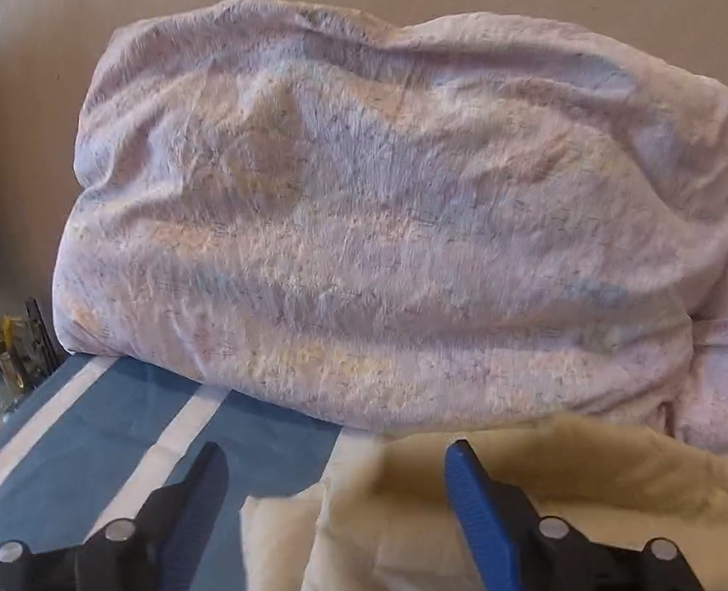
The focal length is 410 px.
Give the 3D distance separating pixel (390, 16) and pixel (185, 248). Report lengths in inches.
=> ~10.6 inches
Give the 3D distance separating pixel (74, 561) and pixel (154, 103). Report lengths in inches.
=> ~13.5 inches
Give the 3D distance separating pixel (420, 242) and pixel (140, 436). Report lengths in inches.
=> ~10.3 inches
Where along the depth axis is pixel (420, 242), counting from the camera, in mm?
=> ~278 millimetres
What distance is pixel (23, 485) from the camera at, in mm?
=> ~207 millimetres
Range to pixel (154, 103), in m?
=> ~0.288 metres
